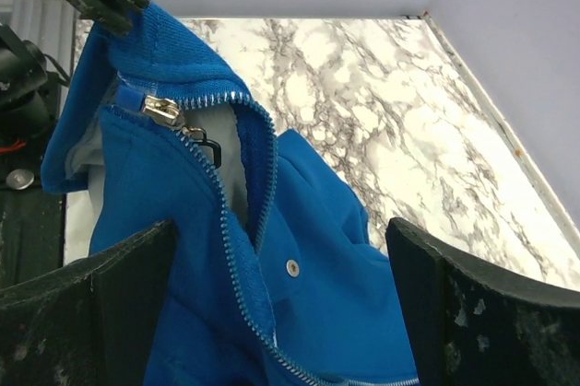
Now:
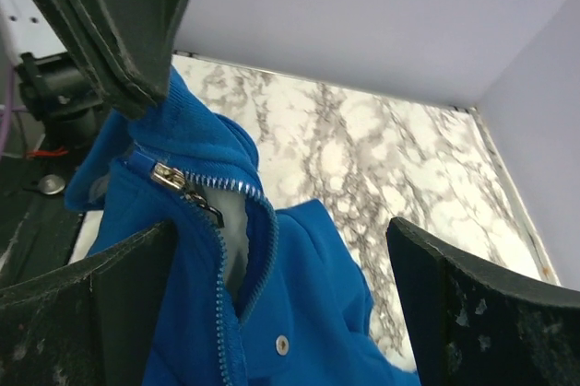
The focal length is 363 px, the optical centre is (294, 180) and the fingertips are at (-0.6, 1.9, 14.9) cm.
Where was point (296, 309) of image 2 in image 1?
[297, 233]
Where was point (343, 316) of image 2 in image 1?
[343, 232]
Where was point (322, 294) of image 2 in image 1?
[318, 214]
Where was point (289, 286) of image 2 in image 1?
[285, 215]
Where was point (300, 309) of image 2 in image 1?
[300, 233]
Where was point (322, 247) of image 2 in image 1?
[308, 173]
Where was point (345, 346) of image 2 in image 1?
[351, 257]
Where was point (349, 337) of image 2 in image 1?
[354, 248]
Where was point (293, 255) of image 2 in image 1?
[282, 186]
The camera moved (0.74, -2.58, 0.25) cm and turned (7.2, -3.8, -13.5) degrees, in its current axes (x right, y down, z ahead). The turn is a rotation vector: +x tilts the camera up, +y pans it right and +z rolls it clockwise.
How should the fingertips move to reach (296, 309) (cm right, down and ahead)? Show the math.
In image 1: (297, 233)
Lens distortion: small
Without the rotation = (297, 233) rotated by (-7.2, 3.8, 13.5) degrees = (303, 283)
Disparity in y = 283 - 309 = -26 px
Pixels from centre = 283 - 180 = 103 px
Depth = (focal length * move down - pixels from centre * move ahead) / disparity = (363 * (-2.58) - 103 * 0.25) / (-26) = (-936.54 - 25.75) / (-26) = -962.29 / (-26) = 37.0 cm
Right of the camera = (x - centre x) * depth / focal length = (296 - 294) * 37.0 / 363 = 0.2 cm
Down from the camera = (y - centre y) * depth / focal length = (309 - 180) * 37.0 / 363 = 13.1 cm
From the fingertips = (right, down, depth) - fingertips = (0.2, 13.1, 37.0) - (-0.6, 1.9, 14.9) = (0.8, 11.2, 22.1) cm
Would the fingertips close on that exact spot? no
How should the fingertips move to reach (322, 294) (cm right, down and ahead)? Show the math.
In image 1: (318, 214)
Lens distortion: small
Without the rotation = (318, 214) rotated by (-7.2, 3.8, 13.5) degrees = (329, 268)
Disparity in y = 268 - 294 = -26 px
Pixels from centre = 268 - 180 = 88 px
Depth = (focal length * move down - pixels from centre * move ahead) / disparity = (363 * (-2.58) - 88 * 0.25) / (-26) = (-936.54 - 22) / (-26) = -958.54 / (-26) = 36.9 cm
Right of the camera = (x - centre x) * depth / focal length = (322 - 294) * 36.9 / 363 = 2.8 cm
Down from the camera = (y - centre y) * depth / focal length = (294 - 180) * 36.9 / 363 = 11.6 cm
From the fingertips = (right, down, depth) - fingertips = (2.8, 11.6, 36.9) - (-0.6, 1.9, 14.9) = (3.4, 9.7, 22.0) cm
Would the fingertips close on that exact spot? no
